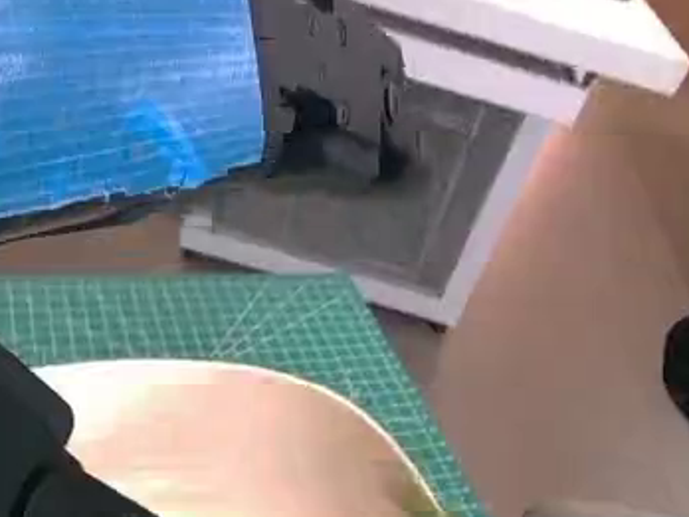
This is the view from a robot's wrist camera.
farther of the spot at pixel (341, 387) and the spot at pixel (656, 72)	spot at pixel (656, 72)
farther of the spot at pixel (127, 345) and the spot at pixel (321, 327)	spot at pixel (321, 327)
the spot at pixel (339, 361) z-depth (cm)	45.8
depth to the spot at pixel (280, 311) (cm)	48.3
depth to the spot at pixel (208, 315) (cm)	46.0
